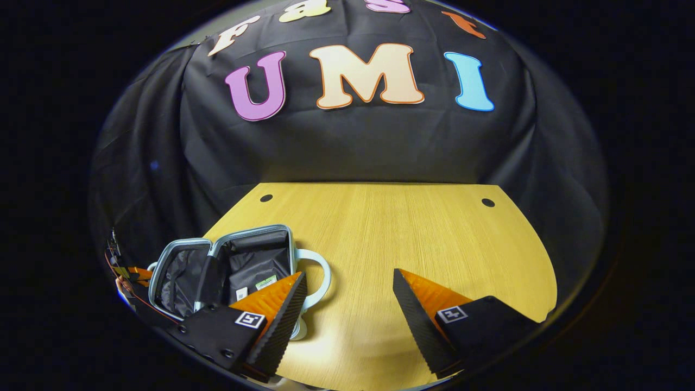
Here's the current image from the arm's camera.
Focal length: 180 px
Query: How far back from the lens is the surface at column 391, row 93? Answer in inches.
Result: 18.6
Query: Depth to the surface at column 233, row 171, please. Answer in inches.
Result: 28.9
Query: Which has the larger distance to the camera, the surface at column 418, row 267 or the surface at column 435, row 118?
Result: surface at column 435, row 118
Query: how far away is the surface at column 418, row 267 from the surface at column 321, row 137
Answer in inches.
Result: 22.3
Query: What's the distance from my viewpoint to the surface at column 321, row 137? Answer in inches.
Result: 23.6
Query: What's the depth of the surface at column 288, row 182 in this frame? Answer in inches.
Result: 29.6
